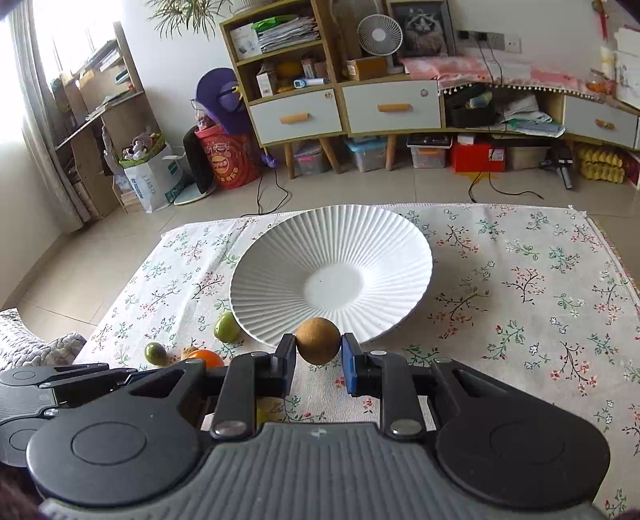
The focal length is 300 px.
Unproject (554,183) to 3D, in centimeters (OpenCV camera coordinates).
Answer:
(96.4, -36.1, 88.4)

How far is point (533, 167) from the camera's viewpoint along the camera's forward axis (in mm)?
968

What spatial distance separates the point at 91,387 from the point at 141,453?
137 millimetres

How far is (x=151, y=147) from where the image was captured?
1.324m

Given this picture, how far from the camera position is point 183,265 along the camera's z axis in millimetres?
440

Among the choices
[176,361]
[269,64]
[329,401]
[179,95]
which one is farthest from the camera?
[179,95]

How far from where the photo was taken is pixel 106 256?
1.324 m

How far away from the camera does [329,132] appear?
1095 millimetres

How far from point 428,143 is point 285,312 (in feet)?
3.356

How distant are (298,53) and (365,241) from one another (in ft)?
3.712

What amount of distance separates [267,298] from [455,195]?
0.905 meters

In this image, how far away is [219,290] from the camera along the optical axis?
37.6 cm

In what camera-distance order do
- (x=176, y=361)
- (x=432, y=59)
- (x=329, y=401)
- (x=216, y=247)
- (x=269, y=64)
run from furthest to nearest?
(x=269, y=64)
(x=432, y=59)
(x=216, y=247)
(x=176, y=361)
(x=329, y=401)

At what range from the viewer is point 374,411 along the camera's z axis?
22.1cm

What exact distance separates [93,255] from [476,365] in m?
1.890

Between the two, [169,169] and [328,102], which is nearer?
[328,102]

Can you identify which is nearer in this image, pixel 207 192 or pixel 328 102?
pixel 328 102

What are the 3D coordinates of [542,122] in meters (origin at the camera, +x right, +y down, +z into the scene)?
(0.863, -0.574, 0.788)

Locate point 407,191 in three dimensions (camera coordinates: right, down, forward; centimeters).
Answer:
(33.5, -30.1, 105.2)

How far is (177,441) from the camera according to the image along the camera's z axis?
0.048 meters

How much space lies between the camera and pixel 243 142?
129.2 cm

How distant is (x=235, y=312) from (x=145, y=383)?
0.209 m

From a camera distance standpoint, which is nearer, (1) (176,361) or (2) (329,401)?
(2) (329,401)
